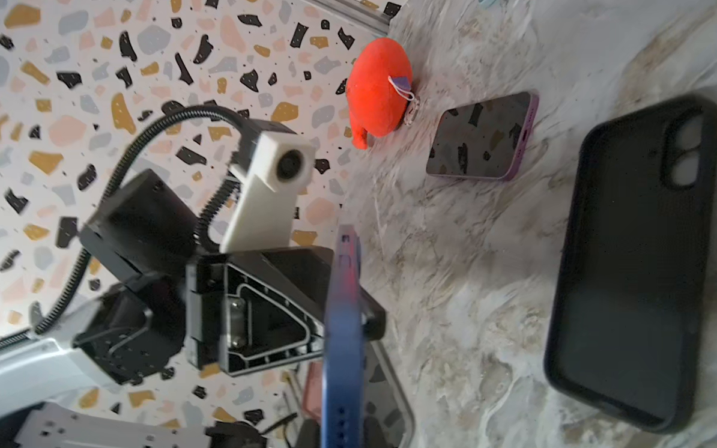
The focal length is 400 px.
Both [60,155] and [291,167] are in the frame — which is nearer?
[291,167]

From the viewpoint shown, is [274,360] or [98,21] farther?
[98,21]

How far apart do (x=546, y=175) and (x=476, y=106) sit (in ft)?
0.420

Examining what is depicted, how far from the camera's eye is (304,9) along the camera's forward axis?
0.855 metres

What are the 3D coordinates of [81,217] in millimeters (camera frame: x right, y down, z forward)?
(-521, -12, 738)

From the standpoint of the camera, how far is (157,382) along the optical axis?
2.524 feet

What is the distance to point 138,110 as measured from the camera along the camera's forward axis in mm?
764

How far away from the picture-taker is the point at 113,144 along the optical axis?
752 mm

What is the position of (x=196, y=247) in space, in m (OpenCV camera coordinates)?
(-0.125, 0.017, 0.305)

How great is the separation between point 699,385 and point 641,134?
0.124 meters

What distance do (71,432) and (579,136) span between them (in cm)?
55.1

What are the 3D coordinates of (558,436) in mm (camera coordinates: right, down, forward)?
(111, 110, 233)

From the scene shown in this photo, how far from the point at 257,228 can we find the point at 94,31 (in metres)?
0.730

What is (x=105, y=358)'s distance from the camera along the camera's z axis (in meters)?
0.325

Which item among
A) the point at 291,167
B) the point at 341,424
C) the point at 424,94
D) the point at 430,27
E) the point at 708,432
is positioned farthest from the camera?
the point at 430,27

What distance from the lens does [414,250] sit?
0.462 m

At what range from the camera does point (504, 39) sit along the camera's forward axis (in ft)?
1.317

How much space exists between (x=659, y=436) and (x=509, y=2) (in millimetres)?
375

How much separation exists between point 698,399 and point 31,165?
3.055ft

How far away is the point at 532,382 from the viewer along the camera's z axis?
260 millimetres

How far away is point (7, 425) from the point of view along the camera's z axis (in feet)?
1.321

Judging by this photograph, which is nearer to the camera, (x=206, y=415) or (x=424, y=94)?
(x=424, y=94)

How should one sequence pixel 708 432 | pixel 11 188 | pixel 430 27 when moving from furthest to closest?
pixel 11 188 → pixel 430 27 → pixel 708 432
